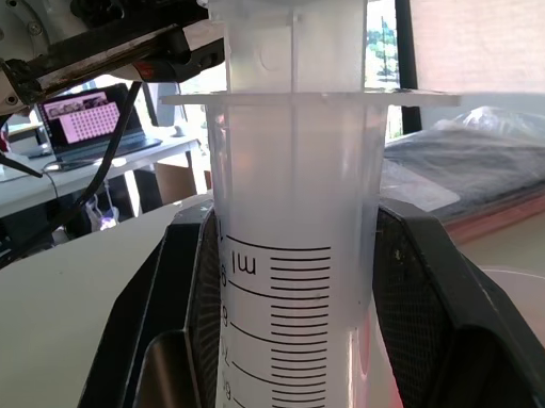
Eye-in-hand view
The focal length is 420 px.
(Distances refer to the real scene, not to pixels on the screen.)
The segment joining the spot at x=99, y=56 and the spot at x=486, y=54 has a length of 91.2 cm.
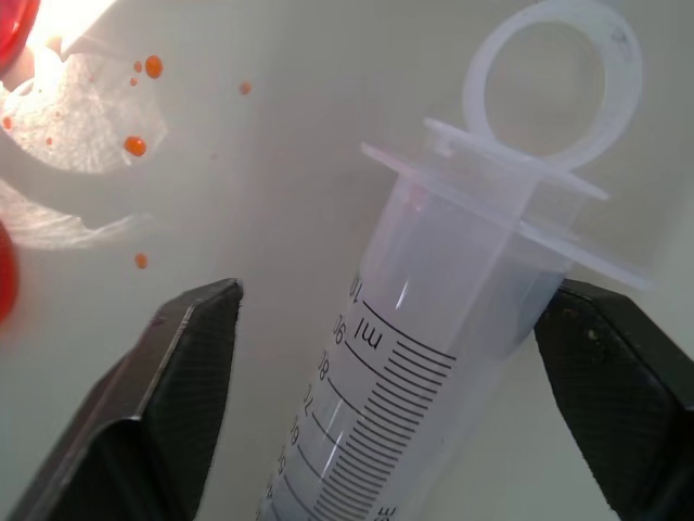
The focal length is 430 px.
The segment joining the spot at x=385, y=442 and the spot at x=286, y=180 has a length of 6.9 cm.
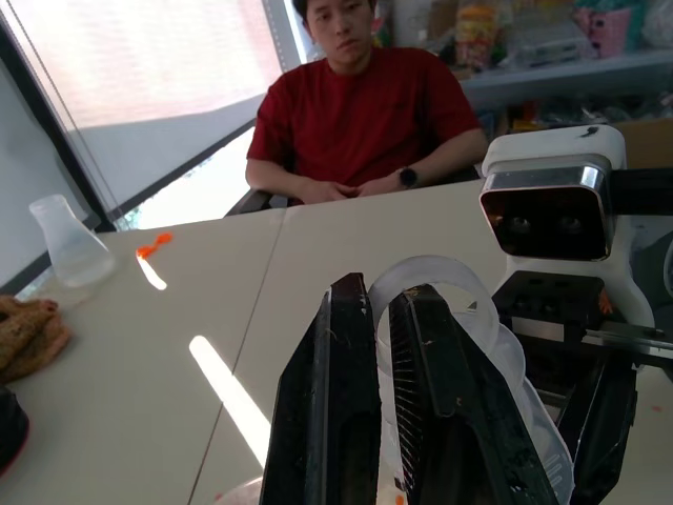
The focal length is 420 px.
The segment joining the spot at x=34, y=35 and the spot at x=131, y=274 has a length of 62.3 cm.
